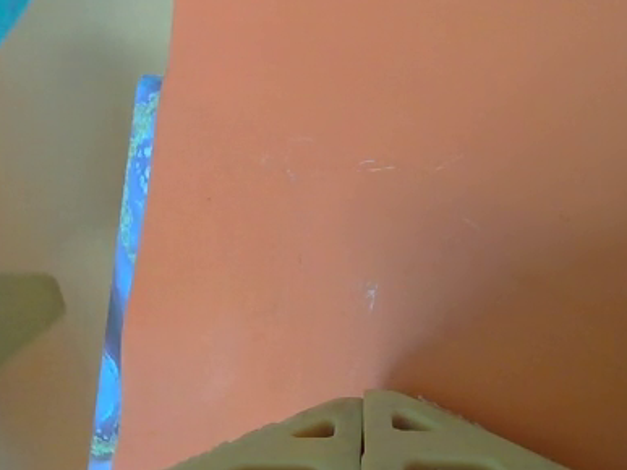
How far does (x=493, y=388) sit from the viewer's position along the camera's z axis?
0.086m

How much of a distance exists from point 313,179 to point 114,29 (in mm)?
206

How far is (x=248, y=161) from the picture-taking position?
114mm

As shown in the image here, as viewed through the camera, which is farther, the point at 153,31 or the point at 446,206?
the point at 153,31

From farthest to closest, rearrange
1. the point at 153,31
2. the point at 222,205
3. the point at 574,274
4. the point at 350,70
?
the point at 153,31 → the point at 222,205 → the point at 350,70 → the point at 574,274

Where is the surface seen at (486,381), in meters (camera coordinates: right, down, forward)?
(0.024, 0.020, 0.087)

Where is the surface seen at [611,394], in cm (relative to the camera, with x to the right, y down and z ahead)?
(3.6, 1.9, 7.6)

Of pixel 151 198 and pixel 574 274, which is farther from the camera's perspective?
pixel 151 198

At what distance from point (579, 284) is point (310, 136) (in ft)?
0.160

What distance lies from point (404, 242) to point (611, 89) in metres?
0.036

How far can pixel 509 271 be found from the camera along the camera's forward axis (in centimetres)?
8.4

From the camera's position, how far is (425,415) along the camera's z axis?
83mm

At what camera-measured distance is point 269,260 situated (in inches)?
4.44

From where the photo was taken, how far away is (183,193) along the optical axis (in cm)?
12.6

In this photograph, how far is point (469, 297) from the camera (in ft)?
0.288

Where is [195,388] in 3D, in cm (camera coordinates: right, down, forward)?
(-2.3, 2.9, 12.8)

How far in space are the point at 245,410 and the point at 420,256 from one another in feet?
0.156

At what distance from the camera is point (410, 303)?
94 millimetres

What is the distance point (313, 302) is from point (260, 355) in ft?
0.054

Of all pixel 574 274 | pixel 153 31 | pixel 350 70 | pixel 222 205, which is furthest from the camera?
pixel 153 31

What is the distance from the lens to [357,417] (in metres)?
0.084

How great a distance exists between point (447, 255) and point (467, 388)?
0.061 feet
